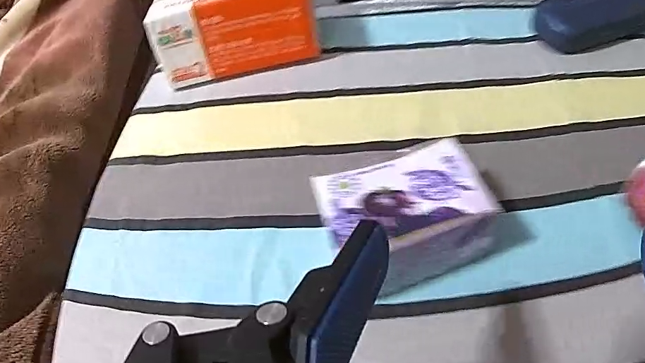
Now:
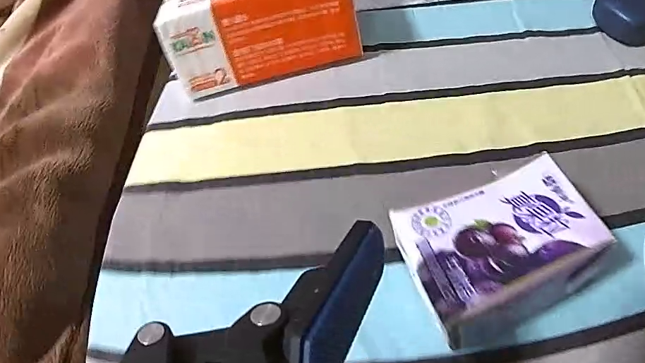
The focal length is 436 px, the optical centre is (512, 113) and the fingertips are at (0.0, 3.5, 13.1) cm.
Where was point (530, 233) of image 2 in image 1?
[423, 199]
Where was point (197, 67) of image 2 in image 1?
[179, 60]
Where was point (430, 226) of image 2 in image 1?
[342, 189]
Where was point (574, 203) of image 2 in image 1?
[468, 179]
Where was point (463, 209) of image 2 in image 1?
[371, 178]
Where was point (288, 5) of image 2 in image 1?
[257, 9]
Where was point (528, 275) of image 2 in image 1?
[416, 233]
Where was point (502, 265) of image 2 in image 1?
[398, 224]
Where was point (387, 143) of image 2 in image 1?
[330, 130]
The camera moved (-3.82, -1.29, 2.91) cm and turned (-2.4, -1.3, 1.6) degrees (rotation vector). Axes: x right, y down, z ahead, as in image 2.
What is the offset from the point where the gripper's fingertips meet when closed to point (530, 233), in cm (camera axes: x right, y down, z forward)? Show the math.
Same point in image 1: (423, 199)
Lens distortion: small
Without the rotation = (423, 199) rotated by (2.4, 1.3, -1.6) degrees = (436, 182)
Parallax in x = 436 - 530 = -94 px
Pixels from centre = 436 - 512 = -76 px
Depth = (focal length * move right - pixels from centre * move ahead) / parallax = (436 * (-3.82) - (-76) * 2.91) / (-94) = (-1665.52 - (-221.16)) / (-94) = -1444.36 / (-94) = 15.4 cm
Right of the camera ~ 0.6 cm
Down from the camera ~ 4.4 cm
Offset = (right, down, depth) - fingertips = (0.6, 4.4, 15.4) - (0.0, 3.5, 13.1) = (0.6, 0.9, 2.3) cm
Would closing now pinch that exact spot? no
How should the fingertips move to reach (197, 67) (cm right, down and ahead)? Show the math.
Same point in image 1: (179, 60)
Lens distortion: too large to triangulate
Depth ~ 21.3 cm
Right of the camera ~ -19.1 cm
Down from the camera ~ -2.8 cm
Offset = (right, down, depth) - fingertips = (-19.1, -2.8, 21.3) - (0.0, 3.5, 13.1) = (-19.1, -6.3, 8.2) cm
Would closing now pinch that exact spot? no
